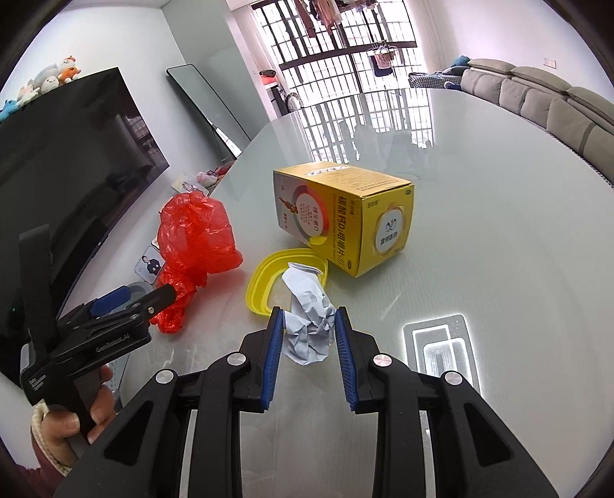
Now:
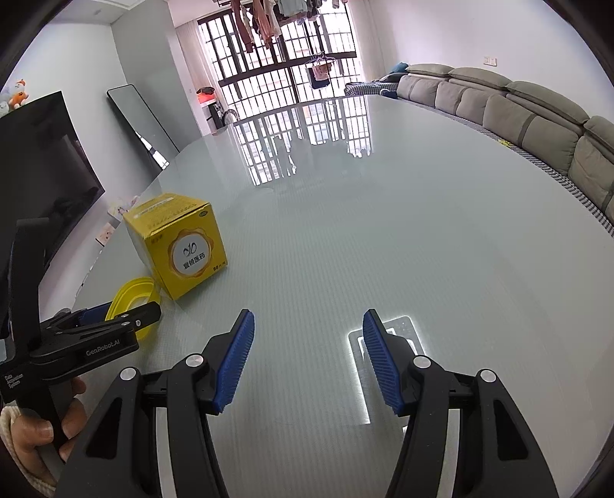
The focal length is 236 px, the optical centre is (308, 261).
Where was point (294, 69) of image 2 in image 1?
[356, 56]
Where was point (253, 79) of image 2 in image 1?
[314, 64]
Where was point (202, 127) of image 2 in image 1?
[268, 108]
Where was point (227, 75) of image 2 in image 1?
[287, 59]
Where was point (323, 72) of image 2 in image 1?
[386, 60]
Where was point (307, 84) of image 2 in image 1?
[370, 72]
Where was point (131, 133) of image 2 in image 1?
[194, 111]
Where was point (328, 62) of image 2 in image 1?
[390, 51]
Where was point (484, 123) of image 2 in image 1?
[548, 127]
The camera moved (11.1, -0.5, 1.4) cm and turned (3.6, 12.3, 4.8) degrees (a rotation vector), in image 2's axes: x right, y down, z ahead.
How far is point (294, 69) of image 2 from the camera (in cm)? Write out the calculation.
In image 1: (356, 56)
Lens distortion: too large to triangulate
Estimated depth: about 280.9 cm
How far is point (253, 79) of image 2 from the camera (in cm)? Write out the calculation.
In image 1: (314, 64)
Lens distortion: too large to triangulate
Estimated depth: about 285.0 cm
